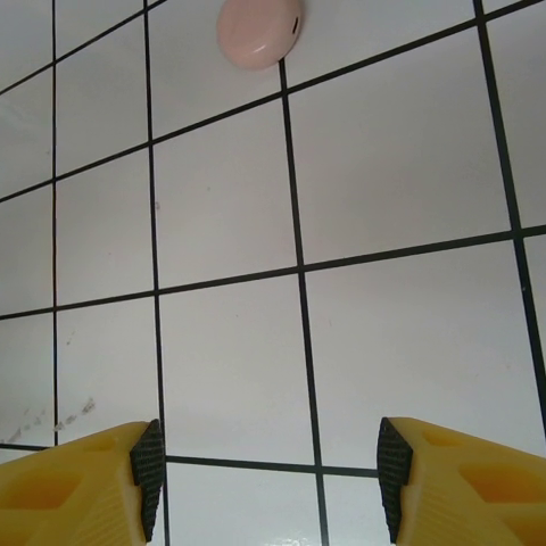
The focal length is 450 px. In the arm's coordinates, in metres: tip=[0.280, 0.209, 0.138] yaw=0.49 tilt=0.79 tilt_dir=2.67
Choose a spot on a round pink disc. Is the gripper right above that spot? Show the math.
Round pink disc: pixel (259, 29)
Going straight down, the gripper lands at: (410, 391)
Gap right in the image ≈ -0.060 m
Gap up in the image ≈ 0.189 m
Image right, in the arm's axes = (cos(yaw), sin(yaw)) = (cos(0.49), sin(0.49)) = (0.882, 0.471)
Image up, in the arm's axes = (-sin(yaw), cos(yaw)) = (-0.471, 0.882)
Move = gap right × image right + gap up × image up = -0.060 × (0.882, 0.471) + 0.189 × (-0.471, 0.882) = (-0.142, 0.138) m
New position = tip + move = (0.280, 0.209) + (-0.142, 0.138) = (0.138, 0.347) m
Length of the move = √((-0.142)² + 0.138²) = 0.198 m
Lined up (within 0.02 m)? 0.198 ≥ 0.02, so no
